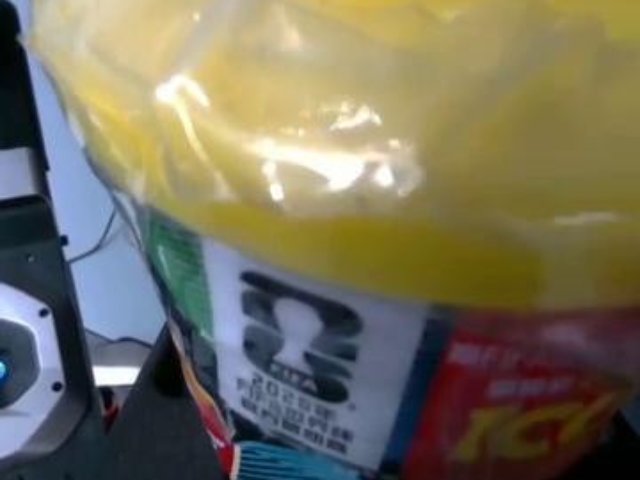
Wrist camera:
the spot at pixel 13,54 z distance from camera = 528 mm
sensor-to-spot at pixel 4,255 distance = 457 mm
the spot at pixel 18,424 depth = 376 mm
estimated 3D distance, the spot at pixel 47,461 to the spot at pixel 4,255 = 175 mm
